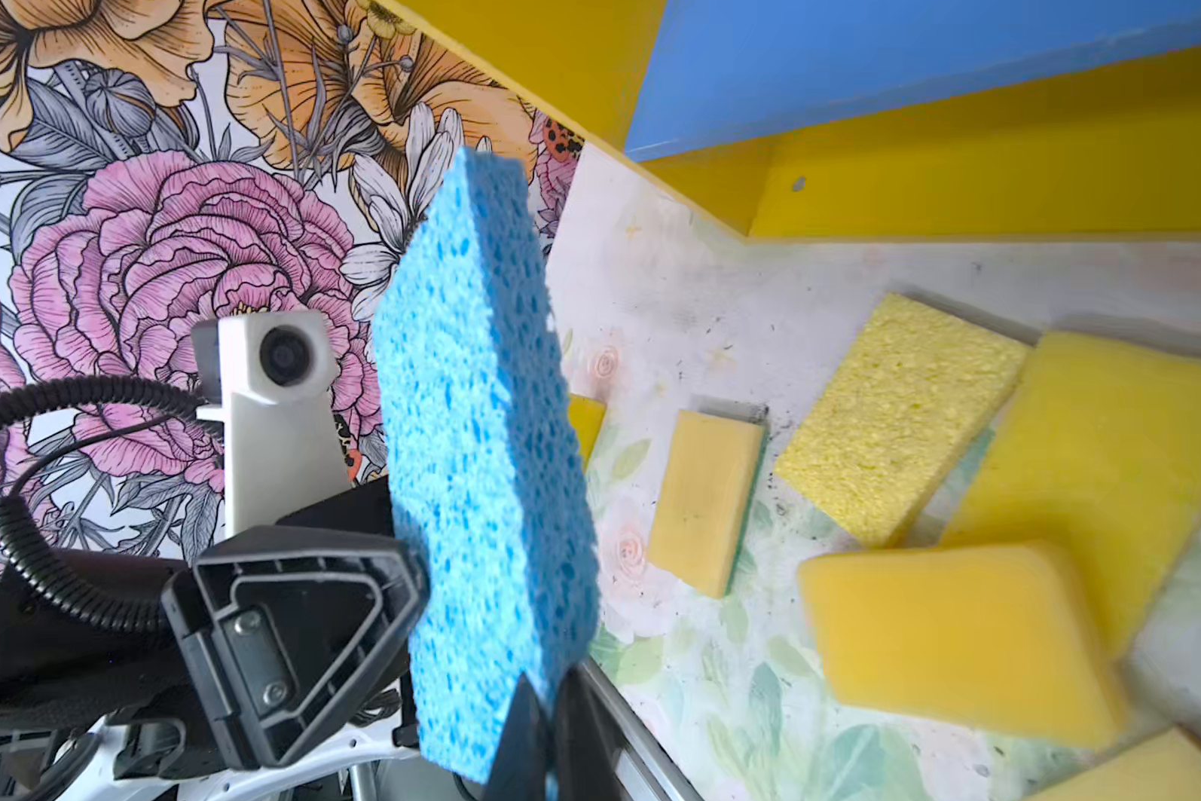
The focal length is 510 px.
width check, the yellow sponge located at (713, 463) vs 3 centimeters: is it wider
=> yes
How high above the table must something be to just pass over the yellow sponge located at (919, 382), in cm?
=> 1.7 centimeters
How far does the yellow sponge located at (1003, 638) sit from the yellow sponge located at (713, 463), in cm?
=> 18.0 centimeters
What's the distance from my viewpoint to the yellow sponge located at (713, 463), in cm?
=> 36.6 centimeters
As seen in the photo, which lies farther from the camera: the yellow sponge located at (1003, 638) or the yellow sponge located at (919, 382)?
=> the yellow sponge located at (919, 382)
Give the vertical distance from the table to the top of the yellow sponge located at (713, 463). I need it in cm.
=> 2.2 centimeters
